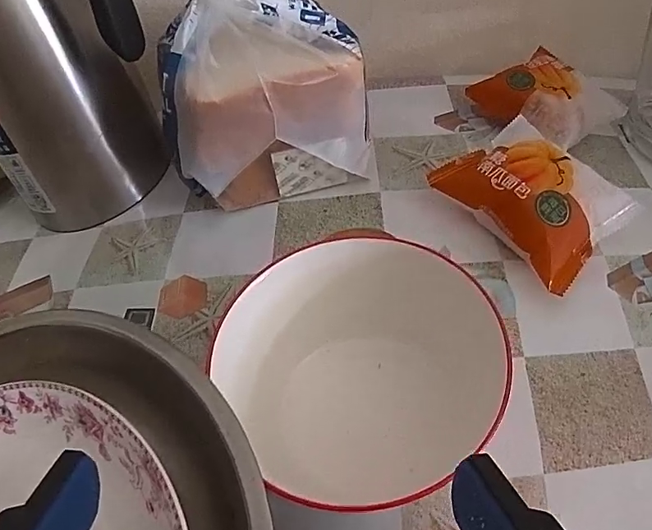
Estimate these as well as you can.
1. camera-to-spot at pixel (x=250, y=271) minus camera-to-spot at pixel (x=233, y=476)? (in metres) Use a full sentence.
The spot at pixel (x=250, y=271) sits deeper in the scene than the spot at pixel (x=233, y=476), by 0.135 m.
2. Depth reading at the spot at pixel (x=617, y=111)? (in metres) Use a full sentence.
Relative to the camera, the spot at pixel (x=617, y=111) sits at a depth of 0.332 m.
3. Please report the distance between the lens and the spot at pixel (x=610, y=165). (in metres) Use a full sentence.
From the viewpoint of this photo, the spot at pixel (x=610, y=165) is 0.321 m away.
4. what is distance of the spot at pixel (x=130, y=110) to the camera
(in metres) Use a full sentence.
The spot at pixel (x=130, y=110) sits 0.323 m from the camera.
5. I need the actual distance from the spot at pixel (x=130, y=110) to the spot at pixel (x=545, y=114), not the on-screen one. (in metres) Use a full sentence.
The spot at pixel (x=545, y=114) lies at a distance from the spot at pixel (x=130, y=110) of about 0.286 m.
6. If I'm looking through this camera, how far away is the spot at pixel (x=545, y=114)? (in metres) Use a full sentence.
The estimated depth of the spot at pixel (x=545, y=114) from the camera is 0.315 m.
